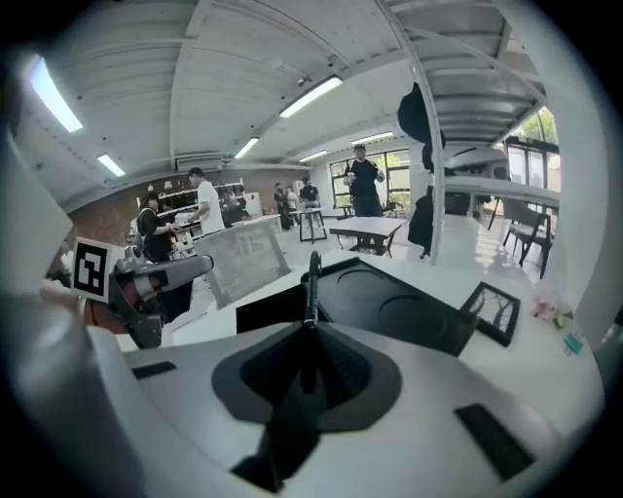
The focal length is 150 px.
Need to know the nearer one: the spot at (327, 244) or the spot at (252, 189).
The spot at (327, 244).
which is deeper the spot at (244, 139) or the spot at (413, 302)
The spot at (244, 139).
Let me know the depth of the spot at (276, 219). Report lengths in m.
2.8 m.
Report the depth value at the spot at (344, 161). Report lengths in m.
4.8 m.
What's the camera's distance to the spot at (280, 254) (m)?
0.9 m.
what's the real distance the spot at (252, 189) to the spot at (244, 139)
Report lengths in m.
1.7 m.
